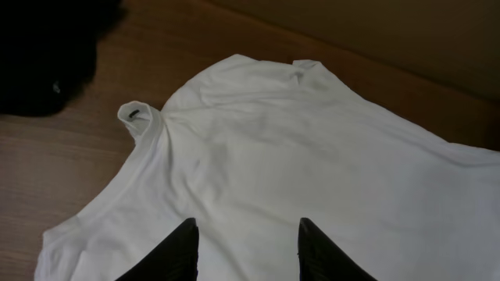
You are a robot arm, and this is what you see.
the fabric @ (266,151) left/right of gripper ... right
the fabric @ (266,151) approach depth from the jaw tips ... 21.1 centimetres
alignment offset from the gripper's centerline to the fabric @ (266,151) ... 2.0 centimetres right, 7.9 centimetres down
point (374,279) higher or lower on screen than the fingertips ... lower
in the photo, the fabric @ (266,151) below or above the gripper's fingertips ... above
